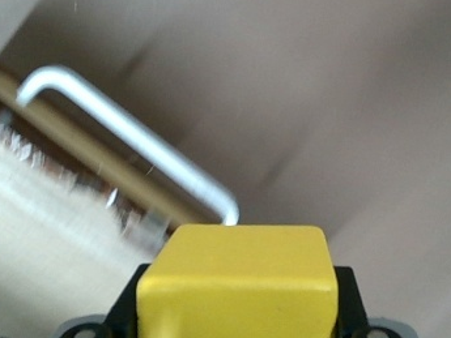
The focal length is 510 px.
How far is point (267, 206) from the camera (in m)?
0.515
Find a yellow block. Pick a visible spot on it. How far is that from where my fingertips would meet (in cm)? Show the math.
Where the fingertips would meet: pixel (248, 294), depth ≈ 16.4 cm
Yellow block: pixel (235, 300), depth ≈ 12.4 cm
Forward = object depth - fingertip depth = 12.4 - 16.4 = -4.0 cm
Right of the fingertips ≈ 0.0 cm
Down from the fingertips ≈ -1.3 cm
Straight-line distance = √(forward² + right² + down²) = √((-4.0)² + 0.0² + (-1.3)²) = 4.2 cm
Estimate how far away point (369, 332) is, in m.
0.117
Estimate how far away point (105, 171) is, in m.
0.333
